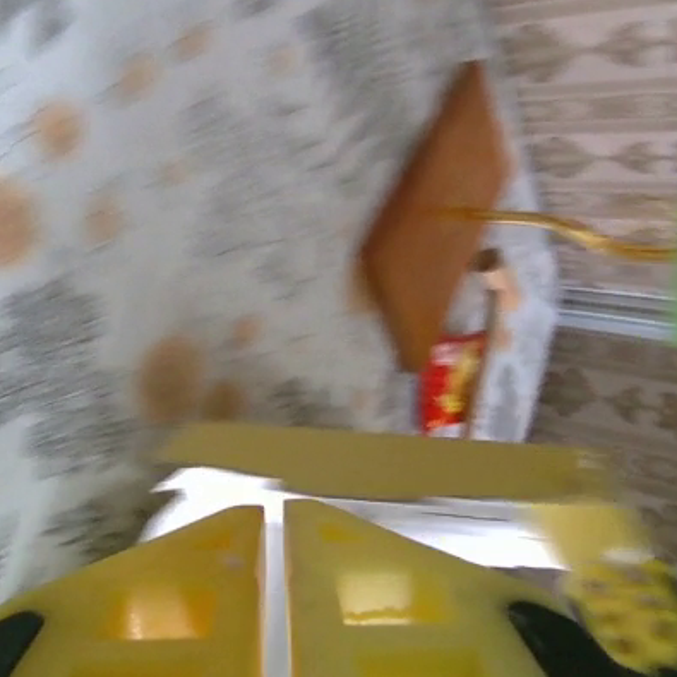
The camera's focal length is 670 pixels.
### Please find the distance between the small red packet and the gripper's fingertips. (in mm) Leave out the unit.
438

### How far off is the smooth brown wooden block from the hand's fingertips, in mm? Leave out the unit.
364

